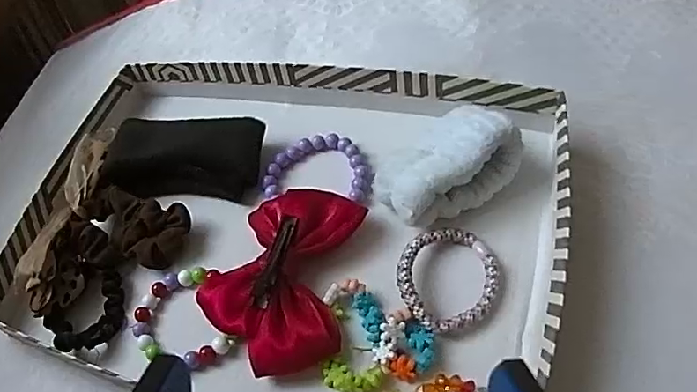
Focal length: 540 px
**Question:** Does the white fluffy scrunchie at <463, 161> span less than 3 centimetres in width? (yes/no)
**Answer:** no

**Question:** To get to the red bow at <258, 300>, must the white fluffy scrunchie at <463, 161> move right or left in the picture?
**Answer:** left

**Question:** the spot where the striped tray at <375, 106> is: what camera-relative move (left/right, up/down, forward/back) gets the red bow at <258, 300> there? Answer in cm.
**Answer:** 6.8 centimetres right, 12.1 centimetres up, 9.0 centimetres forward

**Question:** On screen, is the white fluffy scrunchie at <463, 161> positioned down or up compared with the red bow at <258, 300>?
**Answer:** up

